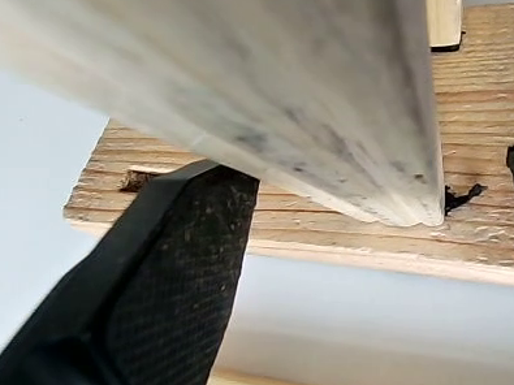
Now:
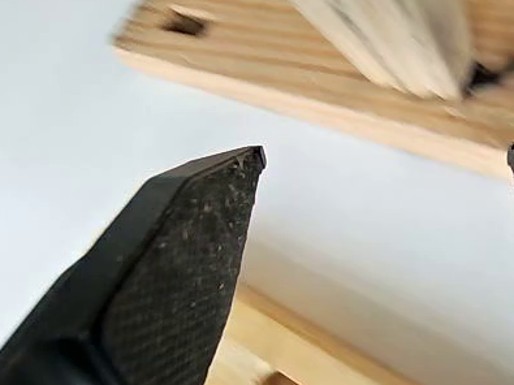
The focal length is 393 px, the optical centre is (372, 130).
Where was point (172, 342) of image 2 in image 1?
on the gripper
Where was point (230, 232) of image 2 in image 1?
on the gripper
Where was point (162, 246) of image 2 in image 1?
on the gripper
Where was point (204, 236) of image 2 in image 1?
on the gripper
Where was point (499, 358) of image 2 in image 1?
out of view
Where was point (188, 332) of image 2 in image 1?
on the gripper
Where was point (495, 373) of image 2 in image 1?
out of view
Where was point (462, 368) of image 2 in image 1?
out of view
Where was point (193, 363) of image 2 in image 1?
on the gripper
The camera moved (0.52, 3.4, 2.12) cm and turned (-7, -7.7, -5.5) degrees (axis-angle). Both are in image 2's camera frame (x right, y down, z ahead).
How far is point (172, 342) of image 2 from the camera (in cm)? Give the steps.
Same point in image 1: it moves with the camera, so can't triangulate
Depth by eye ≈ 6.1 cm
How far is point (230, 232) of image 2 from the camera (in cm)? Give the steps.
Same point in image 1: it moves with the camera, so can't triangulate
Depth by eye ≈ 8.4 cm
